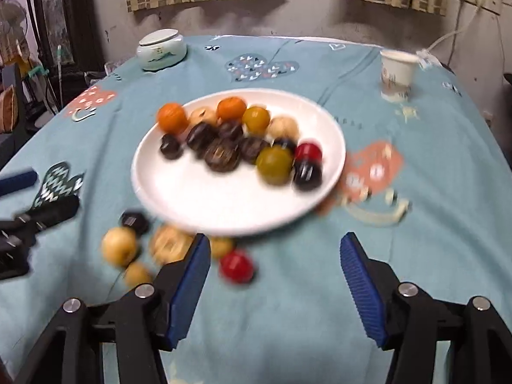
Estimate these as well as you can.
**Question:** Assuming the paper cup and the pale yellow fruit located at <118, 244> were identical in real size, which would cover fewer pixels, the pale yellow fruit located at <118, 244> or the paper cup?
**Answer:** the paper cup

**Question:** For an arm entering from the right edge of the camera's view, which of the red fruit located at <236, 265> or the paper cup is first in line?
**Answer:** the paper cup

**Question:** If the pale yellow fruit located at <118, 244> started tipping sideways toward the red fruit located at <236, 265>, which side of the pale yellow fruit located at <118, 244>, left or right as the camera sees it, would need a brace?
**Answer:** right

**Question:** If the photo were rotated 90 degrees clockwise, would the paper cup appear above or below the pale yellow fruit located at <118, 244>?
**Answer:** below

**Question:** For which would a laser rangefinder at the camera measure a longer light flight time: the paper cup or the pale yellow fruit located at <118, 244>?
**Answer:** the paper cup

**Question:** With y measured upward from the image's bottom edge, is the y of the paper cup greater than the y of the pale yellow fruit located at <118, 244>?
**Answer:** yes

